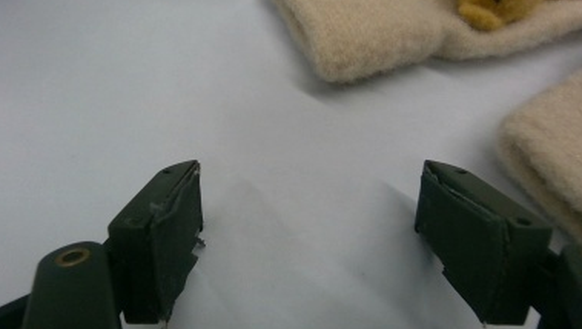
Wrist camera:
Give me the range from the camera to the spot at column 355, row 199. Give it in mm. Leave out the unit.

117

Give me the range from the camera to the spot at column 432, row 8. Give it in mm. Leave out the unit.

136

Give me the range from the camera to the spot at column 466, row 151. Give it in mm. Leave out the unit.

128

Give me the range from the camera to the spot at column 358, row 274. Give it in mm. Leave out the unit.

105

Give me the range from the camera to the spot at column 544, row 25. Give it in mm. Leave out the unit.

140

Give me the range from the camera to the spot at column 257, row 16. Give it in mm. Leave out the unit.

162

